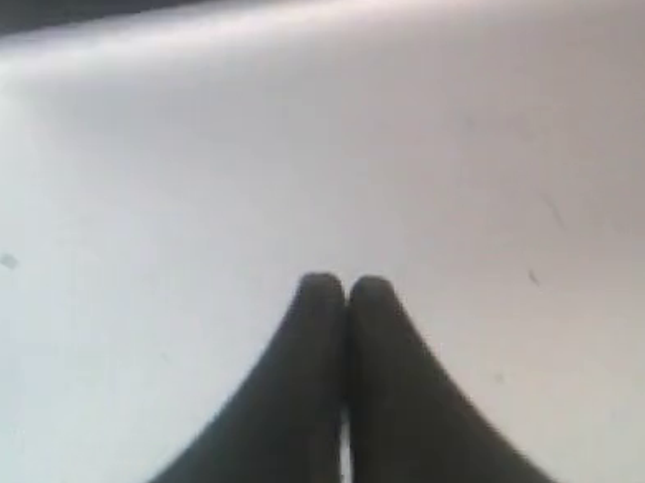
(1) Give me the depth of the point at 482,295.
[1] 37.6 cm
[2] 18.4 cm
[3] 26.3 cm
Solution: 3
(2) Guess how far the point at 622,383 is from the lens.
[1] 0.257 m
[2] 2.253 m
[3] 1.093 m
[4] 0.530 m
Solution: 1
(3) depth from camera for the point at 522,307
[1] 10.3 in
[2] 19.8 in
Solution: 1
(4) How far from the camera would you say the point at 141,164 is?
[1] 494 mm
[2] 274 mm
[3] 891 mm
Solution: 2
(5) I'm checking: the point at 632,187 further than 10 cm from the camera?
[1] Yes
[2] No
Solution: 1
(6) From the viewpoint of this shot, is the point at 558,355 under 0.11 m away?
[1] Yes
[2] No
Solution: 2
